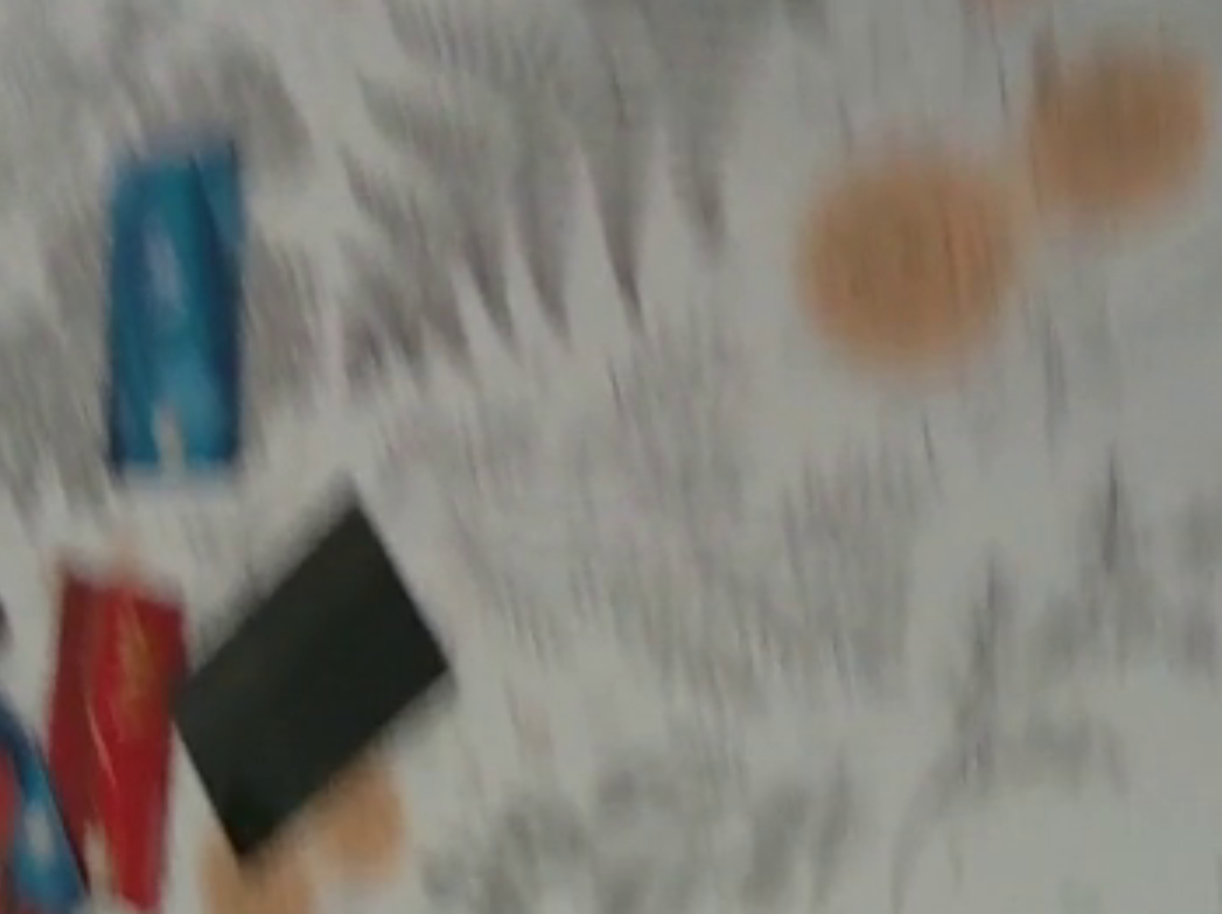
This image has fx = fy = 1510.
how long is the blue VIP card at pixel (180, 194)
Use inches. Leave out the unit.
3.2
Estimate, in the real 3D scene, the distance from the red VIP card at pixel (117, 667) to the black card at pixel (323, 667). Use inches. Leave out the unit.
3.0
